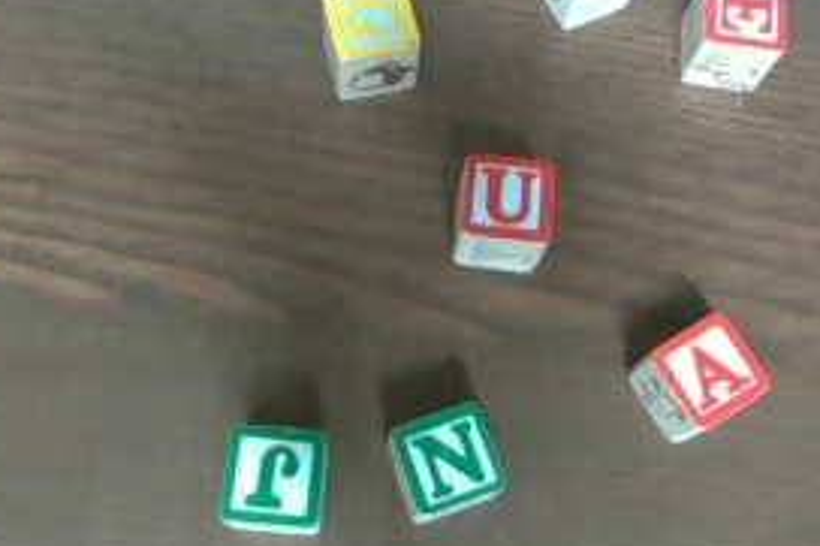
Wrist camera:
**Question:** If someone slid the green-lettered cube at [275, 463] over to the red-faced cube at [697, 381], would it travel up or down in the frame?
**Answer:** up

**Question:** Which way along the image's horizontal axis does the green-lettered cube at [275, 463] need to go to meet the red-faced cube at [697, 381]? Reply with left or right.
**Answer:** right

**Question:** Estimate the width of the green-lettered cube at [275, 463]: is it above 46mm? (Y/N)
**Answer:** N

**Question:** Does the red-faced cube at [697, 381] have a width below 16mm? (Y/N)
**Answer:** N

